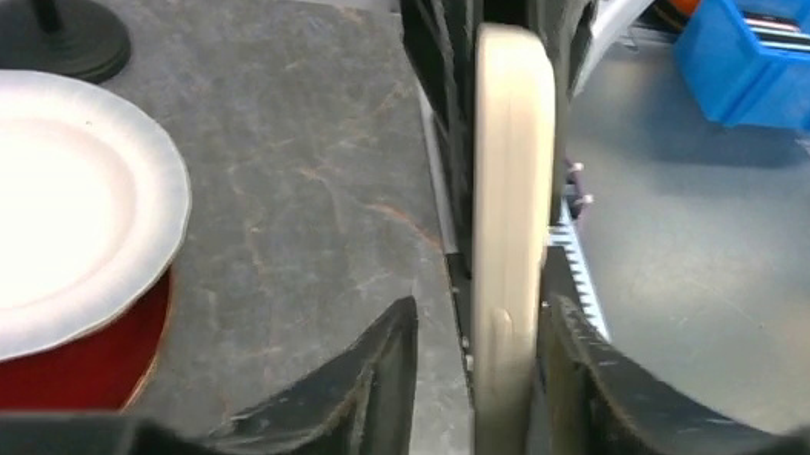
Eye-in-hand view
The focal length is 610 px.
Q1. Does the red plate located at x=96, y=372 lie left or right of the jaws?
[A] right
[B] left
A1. B

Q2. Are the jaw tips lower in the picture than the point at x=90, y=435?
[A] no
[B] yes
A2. A

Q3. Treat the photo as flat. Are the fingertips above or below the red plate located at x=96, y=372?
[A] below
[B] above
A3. B

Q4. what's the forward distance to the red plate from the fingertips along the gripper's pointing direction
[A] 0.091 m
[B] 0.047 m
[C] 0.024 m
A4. A

